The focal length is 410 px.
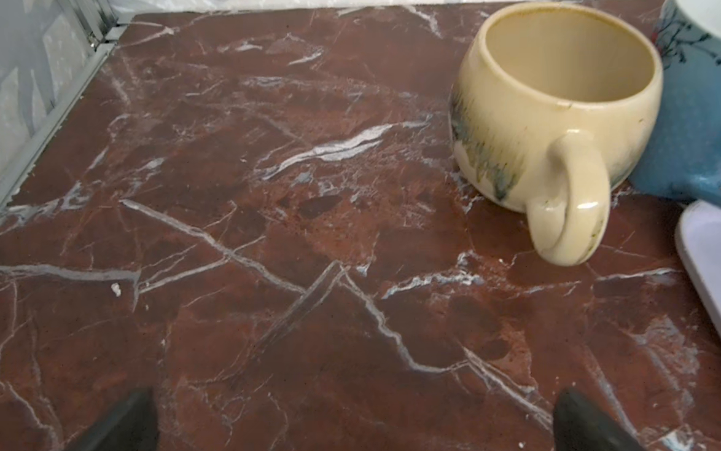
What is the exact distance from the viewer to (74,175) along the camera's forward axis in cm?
28.5

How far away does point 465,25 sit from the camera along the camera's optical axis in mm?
368

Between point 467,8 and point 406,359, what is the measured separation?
0.325 m

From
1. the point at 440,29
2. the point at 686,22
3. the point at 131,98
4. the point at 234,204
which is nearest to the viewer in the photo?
the point at 686,22

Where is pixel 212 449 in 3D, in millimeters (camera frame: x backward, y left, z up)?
(-192, 64, -90)

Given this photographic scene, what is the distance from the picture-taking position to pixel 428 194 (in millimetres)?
264

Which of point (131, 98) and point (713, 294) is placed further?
point (131, 98)

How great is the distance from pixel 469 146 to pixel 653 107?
83 mm

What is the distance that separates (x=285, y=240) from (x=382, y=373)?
9.1 cm

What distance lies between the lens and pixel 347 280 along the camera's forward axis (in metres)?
0.233

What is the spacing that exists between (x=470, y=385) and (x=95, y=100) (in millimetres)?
339

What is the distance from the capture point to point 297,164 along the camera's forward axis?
0.927 feet

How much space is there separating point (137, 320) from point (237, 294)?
5.3cm

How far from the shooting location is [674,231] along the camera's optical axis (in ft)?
0.791

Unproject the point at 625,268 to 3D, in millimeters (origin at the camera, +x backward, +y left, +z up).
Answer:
(-230, -145, -21)

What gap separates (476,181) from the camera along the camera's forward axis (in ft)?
0.753

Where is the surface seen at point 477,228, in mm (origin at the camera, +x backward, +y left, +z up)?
(-249, -70, 0)

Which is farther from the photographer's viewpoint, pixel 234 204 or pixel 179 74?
pixel 179 74

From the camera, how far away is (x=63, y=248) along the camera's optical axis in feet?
0.827

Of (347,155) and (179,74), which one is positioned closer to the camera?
(347,155)

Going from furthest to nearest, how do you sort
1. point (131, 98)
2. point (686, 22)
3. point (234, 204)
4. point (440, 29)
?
point (440, 29)
point (131, 98)
point (234, 204)
point (686, 22)

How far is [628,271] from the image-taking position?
0.229 metres

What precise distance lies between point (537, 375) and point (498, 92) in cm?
12.5
